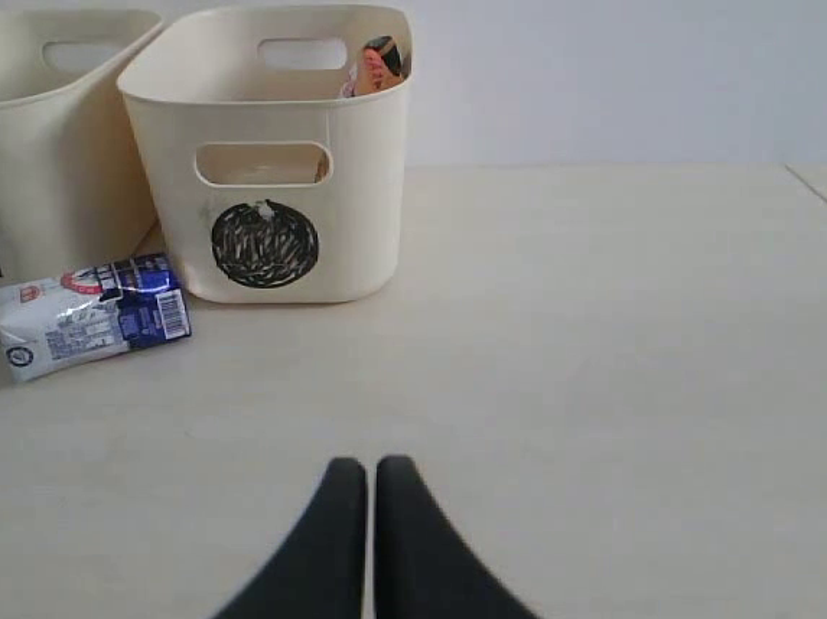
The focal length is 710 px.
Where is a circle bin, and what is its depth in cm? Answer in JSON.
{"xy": [368, 215], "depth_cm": 45.2}
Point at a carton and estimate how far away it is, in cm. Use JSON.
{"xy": [93, 313], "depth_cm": 42.0}
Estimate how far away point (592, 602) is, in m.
0.299
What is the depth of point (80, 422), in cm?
39.9
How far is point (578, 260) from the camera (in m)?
0.535
